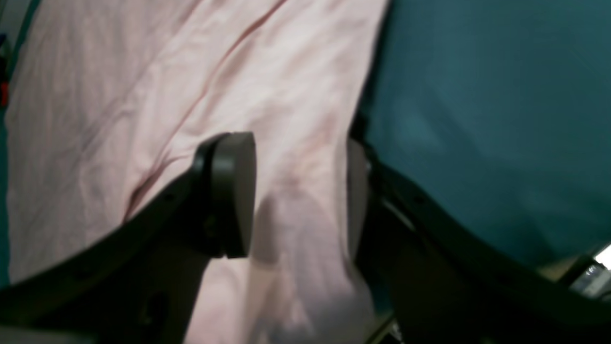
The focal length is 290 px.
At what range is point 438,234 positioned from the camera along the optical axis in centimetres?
6.5

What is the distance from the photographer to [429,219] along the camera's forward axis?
0.070m

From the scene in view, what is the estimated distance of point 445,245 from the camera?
0.062 meters

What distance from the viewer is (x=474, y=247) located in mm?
62
